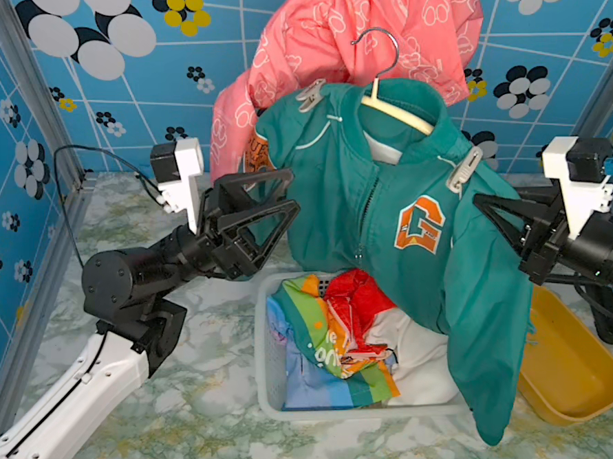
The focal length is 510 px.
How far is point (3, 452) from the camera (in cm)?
43.1
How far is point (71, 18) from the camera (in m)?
0.964
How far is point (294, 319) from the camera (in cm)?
86.4
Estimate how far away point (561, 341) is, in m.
0.944
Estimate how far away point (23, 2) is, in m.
0.933
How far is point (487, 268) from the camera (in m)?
0.582
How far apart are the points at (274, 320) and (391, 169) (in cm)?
38.6
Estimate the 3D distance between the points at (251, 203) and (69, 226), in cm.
75.7
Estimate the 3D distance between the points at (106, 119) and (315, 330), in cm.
68.0
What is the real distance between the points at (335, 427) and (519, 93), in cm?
79.0
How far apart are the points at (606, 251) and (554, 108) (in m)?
0.757
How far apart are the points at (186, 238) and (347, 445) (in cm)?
51.1
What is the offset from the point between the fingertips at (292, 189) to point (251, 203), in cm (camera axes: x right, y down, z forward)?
-4.6, 1.3, 4.9
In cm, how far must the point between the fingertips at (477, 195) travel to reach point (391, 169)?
10.7
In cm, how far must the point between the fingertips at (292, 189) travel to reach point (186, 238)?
12.4
